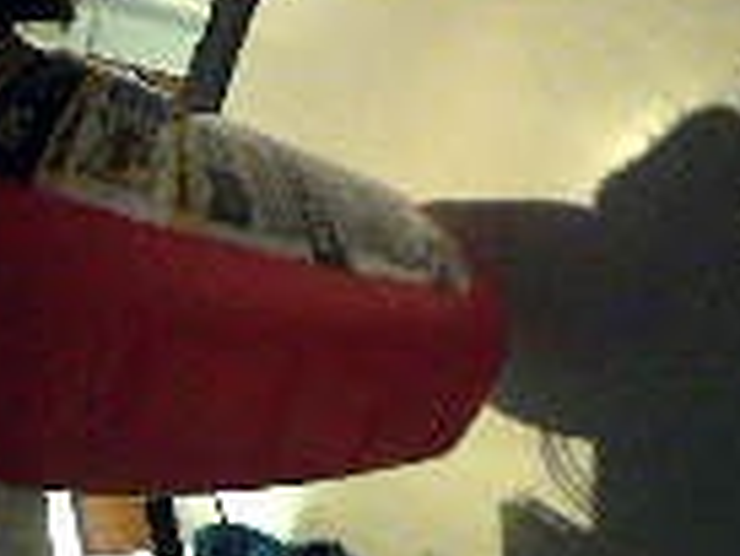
### Tell me the distance from the viewpoint to the spot at pixel <721, 272>. Measure in centimetres.
6.8 centimetres

### is the spot at pixel <143, 13> closer than 180 centimetres to the camera
no

### From the camera, how far is the spot at pixel <688, 62> in centimetres?
6.9 centimetres

